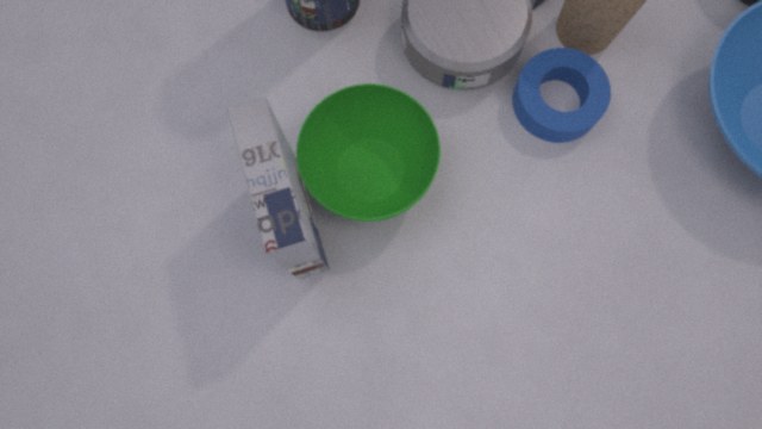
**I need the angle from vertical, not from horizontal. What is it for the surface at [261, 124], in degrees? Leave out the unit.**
90

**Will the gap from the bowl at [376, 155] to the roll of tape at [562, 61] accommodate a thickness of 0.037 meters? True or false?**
True

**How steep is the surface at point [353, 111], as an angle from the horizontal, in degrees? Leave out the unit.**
60

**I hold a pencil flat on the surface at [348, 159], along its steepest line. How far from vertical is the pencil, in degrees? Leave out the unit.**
89

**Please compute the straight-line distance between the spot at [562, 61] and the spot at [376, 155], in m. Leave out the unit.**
0.137

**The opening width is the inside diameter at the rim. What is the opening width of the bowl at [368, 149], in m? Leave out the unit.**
0.084

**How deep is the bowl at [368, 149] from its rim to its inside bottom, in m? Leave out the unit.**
0.037

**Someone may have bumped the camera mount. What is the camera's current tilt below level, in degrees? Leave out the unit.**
76

